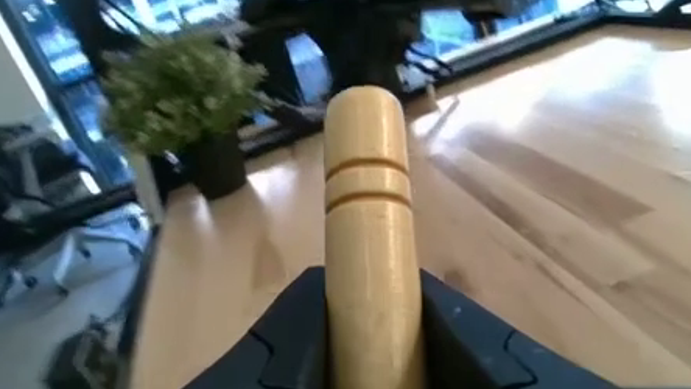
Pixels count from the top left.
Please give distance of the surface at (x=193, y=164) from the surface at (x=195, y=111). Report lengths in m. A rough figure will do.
about 0.09 meters
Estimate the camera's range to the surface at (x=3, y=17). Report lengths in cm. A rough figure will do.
about 317 centimeters
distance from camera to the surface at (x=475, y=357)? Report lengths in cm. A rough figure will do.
about 7 centimeters
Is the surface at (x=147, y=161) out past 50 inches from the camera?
no
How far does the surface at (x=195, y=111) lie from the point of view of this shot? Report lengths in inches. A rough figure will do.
about 22 inches
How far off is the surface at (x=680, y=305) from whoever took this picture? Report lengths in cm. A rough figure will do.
about 29 centimeters
